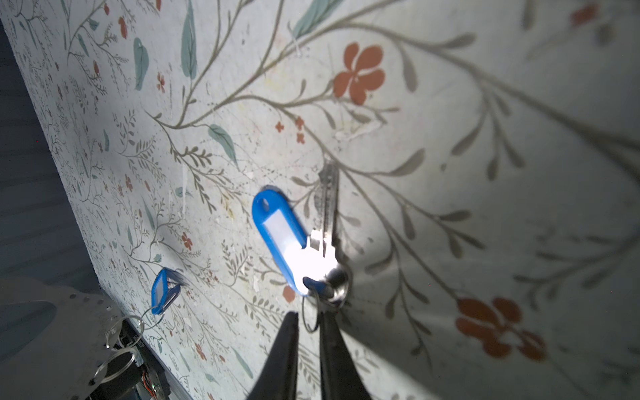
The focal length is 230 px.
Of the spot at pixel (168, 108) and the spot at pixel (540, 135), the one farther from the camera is the spot at pixel (168, 108).
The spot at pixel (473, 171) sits fifty-seven millimetres from the camera.
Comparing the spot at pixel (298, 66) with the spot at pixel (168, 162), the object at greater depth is the spot at pixel (168, 162).
